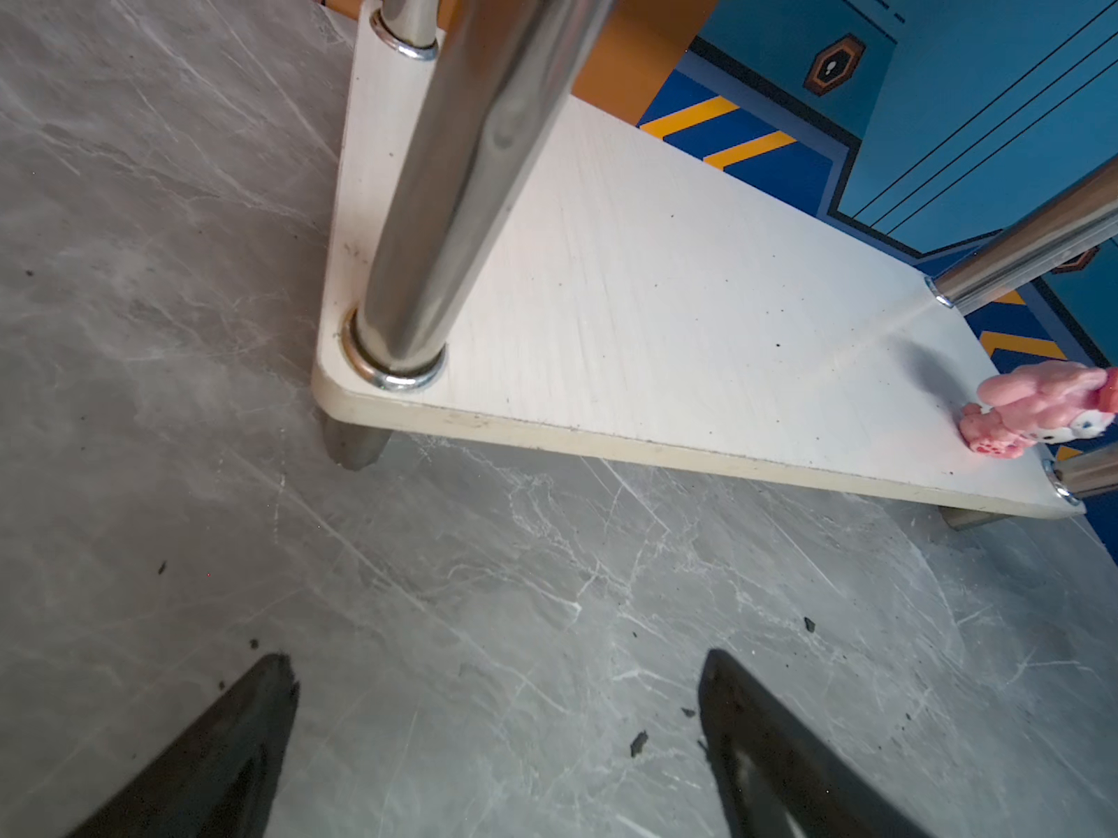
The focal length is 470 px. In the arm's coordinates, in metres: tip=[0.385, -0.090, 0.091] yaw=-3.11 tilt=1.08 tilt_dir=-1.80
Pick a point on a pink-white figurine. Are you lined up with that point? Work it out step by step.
Pink-white figurine: pixel (1033, 391)
Spot straight below the gripper: (389, 699)
Error right in the picture ≈ 0.301 m
Error up in the picture ≈ 0.130 m
Picture right, in the arm's axes = (cos(yaw), sin(yaw)) = (cos(-3.11), sin(-3.11)) = (-1.000, -0.032)
Picture up, in the arm's axes = (-sin(yaw), cos(yaw)) = (0.032, -1.000)
Move = error right × picture right + error up × picture up = 0.301 × (-1.000, -0.032) + 0.130 × (0.032, -1.000) = (-0.297, -0.140) m
Target = tip + move = (0.385, -0.090) + (-0.297, -0.140) = (0.088, -0.230) m
Distance to move = √((-0.297)² + (-0.140)²) = 0.328 m
Lined up (within 0.02 m)? 0.328 ≥ 0.02, so no
